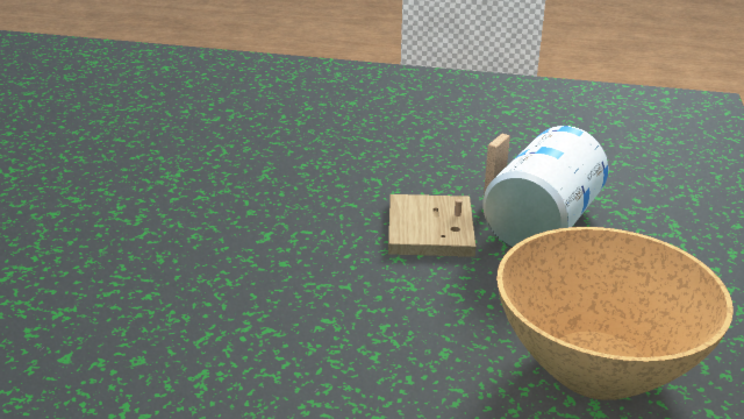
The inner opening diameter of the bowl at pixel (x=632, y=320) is 14.3 cm.
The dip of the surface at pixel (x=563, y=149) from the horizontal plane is 12°.
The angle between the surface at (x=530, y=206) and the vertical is 0°.
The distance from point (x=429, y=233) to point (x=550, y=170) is 11.3 cm.
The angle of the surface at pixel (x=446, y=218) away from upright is 90°.
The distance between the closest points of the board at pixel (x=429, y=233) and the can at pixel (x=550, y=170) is 1.3 cm.
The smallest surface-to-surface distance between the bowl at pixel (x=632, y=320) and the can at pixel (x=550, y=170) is 5.8 cm.
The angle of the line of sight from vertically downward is 60°.
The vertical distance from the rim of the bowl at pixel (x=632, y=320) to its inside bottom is 6.3 cm.
